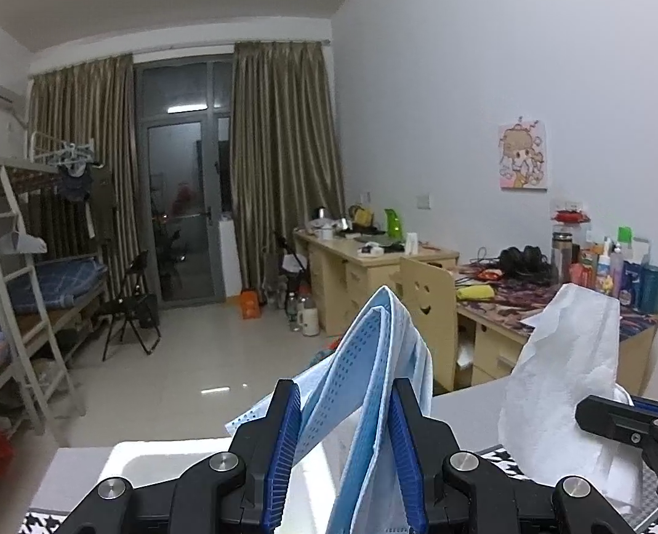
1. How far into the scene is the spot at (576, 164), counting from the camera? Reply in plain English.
Roughly 1.20 m from the viewpoint.
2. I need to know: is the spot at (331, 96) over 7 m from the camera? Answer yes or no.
no
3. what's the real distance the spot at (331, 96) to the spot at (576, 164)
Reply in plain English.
The distance is about 3.14 m.
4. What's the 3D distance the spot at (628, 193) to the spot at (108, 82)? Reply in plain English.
Estimated: 4.25 m.
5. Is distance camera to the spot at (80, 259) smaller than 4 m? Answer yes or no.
yes
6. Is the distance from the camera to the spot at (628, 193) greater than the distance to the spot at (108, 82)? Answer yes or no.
no
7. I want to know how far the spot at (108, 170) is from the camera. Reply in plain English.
Estimated at 3.19 m.
